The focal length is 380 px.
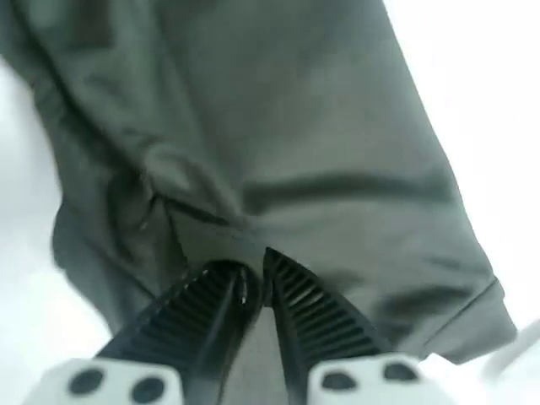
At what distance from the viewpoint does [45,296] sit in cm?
16.2

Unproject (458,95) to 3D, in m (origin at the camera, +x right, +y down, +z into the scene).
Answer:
(0.087, -0.052, 0.186)

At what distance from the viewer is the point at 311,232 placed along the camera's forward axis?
0.546ft

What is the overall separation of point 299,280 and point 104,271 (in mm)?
95

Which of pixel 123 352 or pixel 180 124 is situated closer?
pixel 123 352

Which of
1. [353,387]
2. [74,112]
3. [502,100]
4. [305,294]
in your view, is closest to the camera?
[353,387]

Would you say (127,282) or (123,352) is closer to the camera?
(123,352)

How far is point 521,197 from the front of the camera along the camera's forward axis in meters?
0.199

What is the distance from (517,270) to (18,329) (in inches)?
9.57

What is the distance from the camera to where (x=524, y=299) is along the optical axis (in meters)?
0.207

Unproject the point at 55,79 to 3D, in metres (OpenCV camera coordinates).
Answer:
(-0.087, -0.048, 0.149)

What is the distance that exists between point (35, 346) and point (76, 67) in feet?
0.387

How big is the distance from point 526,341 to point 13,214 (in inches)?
10.27

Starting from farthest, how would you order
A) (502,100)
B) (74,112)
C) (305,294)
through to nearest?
(502,100)
(74,112)
(305,294)

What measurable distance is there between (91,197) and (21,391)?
93 millimetres

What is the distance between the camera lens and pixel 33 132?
153 mm

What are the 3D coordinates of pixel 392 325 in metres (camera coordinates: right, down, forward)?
(0.055, 0.059, 0.183)

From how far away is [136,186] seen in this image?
6.18 inches

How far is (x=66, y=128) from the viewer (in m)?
0.150

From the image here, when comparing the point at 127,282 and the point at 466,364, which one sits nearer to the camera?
the point at 127,282

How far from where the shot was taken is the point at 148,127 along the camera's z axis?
6.06 inches

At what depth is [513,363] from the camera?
210 mm

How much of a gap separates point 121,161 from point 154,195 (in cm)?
1.9
